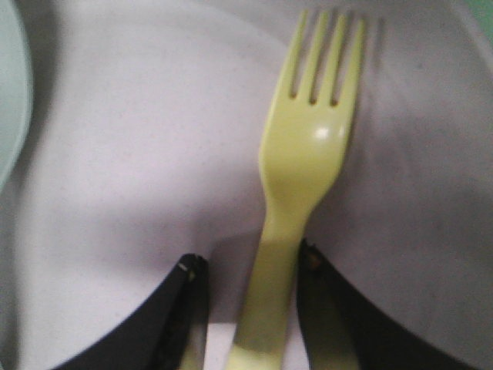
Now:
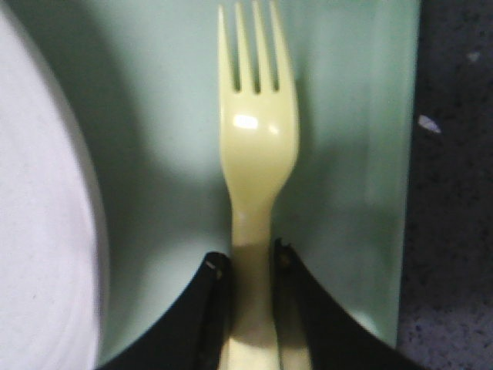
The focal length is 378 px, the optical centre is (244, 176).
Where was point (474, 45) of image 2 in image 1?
out of view
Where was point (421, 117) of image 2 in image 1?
out of view
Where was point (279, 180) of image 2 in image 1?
moved
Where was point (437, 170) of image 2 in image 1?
out of view
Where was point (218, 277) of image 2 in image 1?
on the gripper
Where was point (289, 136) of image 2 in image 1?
moved
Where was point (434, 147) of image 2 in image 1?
out of view
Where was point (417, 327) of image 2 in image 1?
out of view
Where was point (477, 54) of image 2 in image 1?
out of view
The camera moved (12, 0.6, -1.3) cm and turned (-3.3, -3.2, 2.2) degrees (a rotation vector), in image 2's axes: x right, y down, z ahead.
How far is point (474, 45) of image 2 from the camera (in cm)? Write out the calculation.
Match in image 1: out of view, so can't triangulate
Estimated depth ≈ 10.9 cm
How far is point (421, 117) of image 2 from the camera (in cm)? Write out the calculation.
Match in image 1: out of view, so can't triangulate
Estimated depth ≈ 11.5 cm
